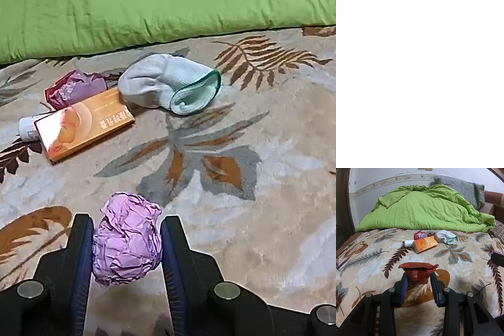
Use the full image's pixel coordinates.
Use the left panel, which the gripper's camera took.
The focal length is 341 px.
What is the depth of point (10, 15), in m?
0.617
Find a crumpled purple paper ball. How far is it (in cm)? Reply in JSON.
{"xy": [128, 247], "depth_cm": 11.6}
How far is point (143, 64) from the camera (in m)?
0.349
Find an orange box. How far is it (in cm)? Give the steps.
Location: (88, 122)
Edges: (42, 144), (123, 102)
Size in the image = sqrt((123 - 42)^2 + (144 - 102)^2) = 91 px
Real size: about 9.8 cm
Depth = focal length * real size / size in the image = 341 * 9.8 / 91 = 36.7 cm
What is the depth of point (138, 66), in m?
0.349
